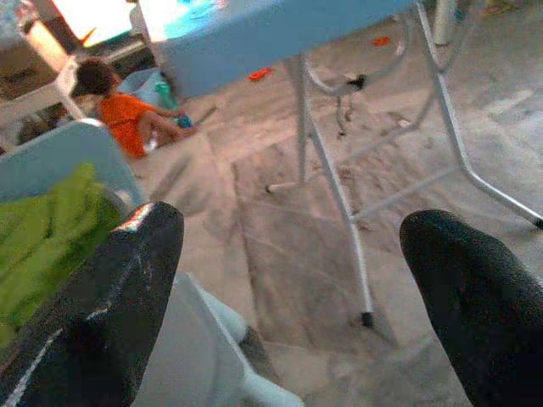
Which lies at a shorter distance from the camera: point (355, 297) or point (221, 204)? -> Point (355, 297) is nearer.
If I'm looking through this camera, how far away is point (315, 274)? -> I'd say 93.7cm.
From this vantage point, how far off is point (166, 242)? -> Looks like 8.5cm.
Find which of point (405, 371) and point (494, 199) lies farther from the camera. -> I'd go with point (494, 199).
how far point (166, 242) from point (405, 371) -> Around 79.5cm.
